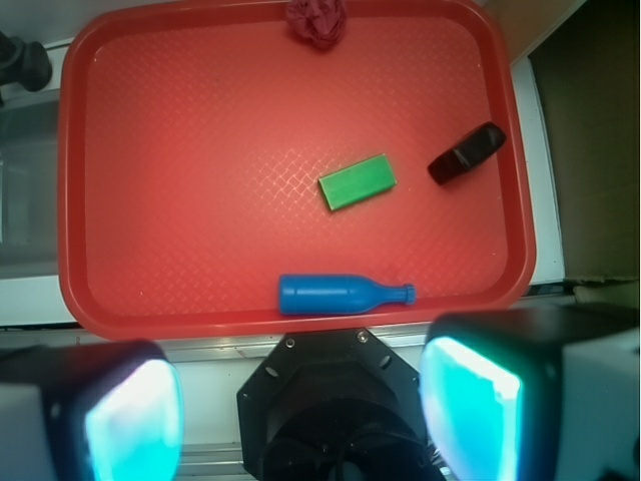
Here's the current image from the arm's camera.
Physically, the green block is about 6.4 centimeters in length.
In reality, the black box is 2.4 centimeters wide.
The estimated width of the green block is 3.2 centimeters.
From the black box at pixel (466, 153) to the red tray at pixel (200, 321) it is 25.1 centimeters.
